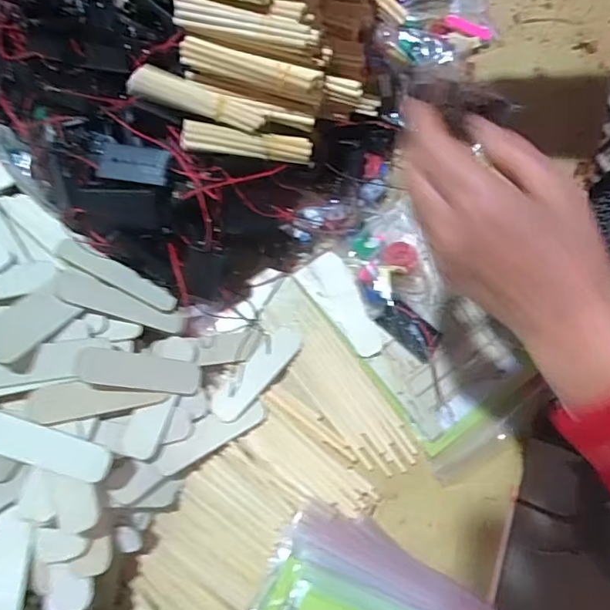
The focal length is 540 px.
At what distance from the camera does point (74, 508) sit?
39.0 centimetres

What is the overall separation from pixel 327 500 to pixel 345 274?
0.203 metres

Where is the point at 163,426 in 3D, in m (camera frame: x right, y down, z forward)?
(-0.116, 0.100, 0.444)

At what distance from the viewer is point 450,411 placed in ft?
1.625

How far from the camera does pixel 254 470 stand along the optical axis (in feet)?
1.529

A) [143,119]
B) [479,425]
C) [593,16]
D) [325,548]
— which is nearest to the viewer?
[325,548]

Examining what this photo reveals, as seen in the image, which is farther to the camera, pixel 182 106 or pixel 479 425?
pixel 479 425

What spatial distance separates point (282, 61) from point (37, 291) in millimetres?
263

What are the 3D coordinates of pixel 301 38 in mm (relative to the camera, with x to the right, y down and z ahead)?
(-3, -198, 393)

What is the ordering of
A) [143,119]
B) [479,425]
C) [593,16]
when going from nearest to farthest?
[143,119] → [479,425] → [593,16]

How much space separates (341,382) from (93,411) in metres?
0.214

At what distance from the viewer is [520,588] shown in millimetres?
1133

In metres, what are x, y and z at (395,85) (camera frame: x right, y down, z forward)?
(0.089, -0.215, 0.523)

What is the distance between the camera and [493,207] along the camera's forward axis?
0.263 m

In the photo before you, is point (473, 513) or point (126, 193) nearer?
point (126, 193)

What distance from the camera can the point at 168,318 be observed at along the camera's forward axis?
1.529 feet

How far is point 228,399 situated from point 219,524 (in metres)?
0.104

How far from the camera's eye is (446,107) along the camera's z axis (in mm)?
534

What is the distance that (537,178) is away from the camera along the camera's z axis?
0.273m

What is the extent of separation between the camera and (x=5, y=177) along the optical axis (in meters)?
0.454

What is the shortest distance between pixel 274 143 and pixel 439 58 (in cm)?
22.1

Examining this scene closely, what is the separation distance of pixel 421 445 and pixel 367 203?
0.232m
